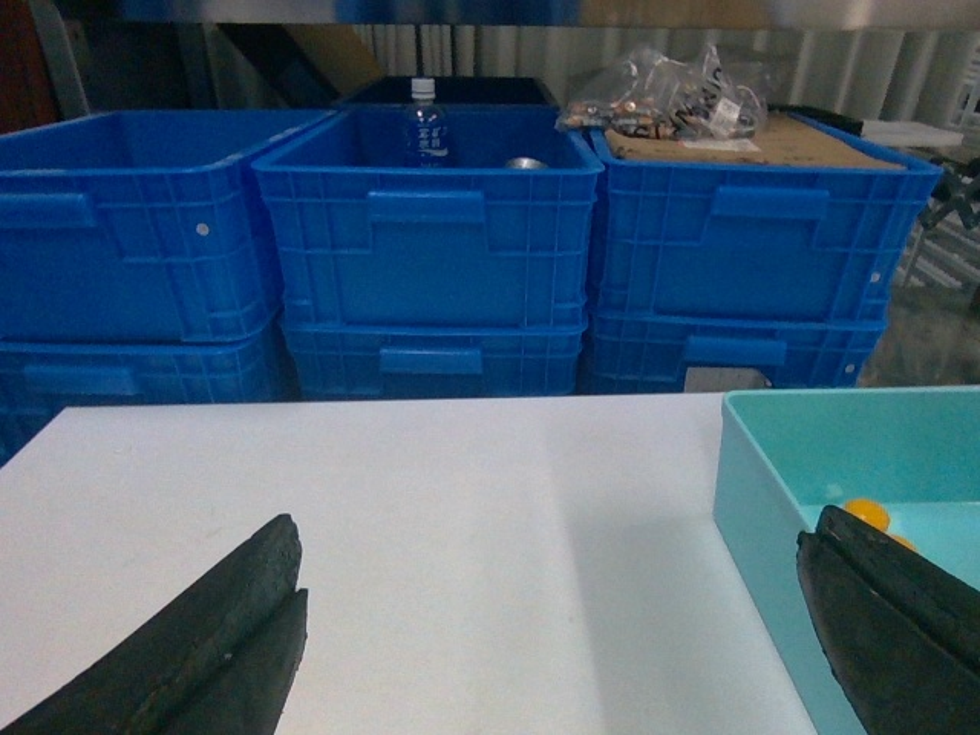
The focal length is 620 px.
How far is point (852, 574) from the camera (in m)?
0.088
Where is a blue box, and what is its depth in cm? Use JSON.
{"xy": [706, 241], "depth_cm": 60.7}
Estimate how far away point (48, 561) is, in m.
0.418
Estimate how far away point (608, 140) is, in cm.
69.7
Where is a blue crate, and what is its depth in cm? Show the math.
Location: (475, 244)
Endpoints: (273, 217), (590, 217)
Apparent span = 590 - 273 = 317 px
True span ≈ 28.6 cm
Distance = focal length * true span / apparent span = 620 * 28.6 / 317 = 55.9 cm
